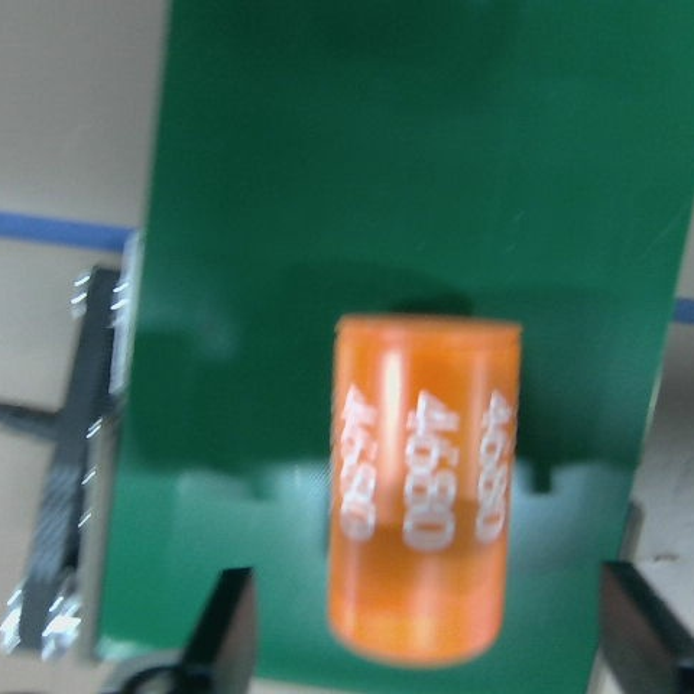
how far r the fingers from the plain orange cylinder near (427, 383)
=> 0.050m
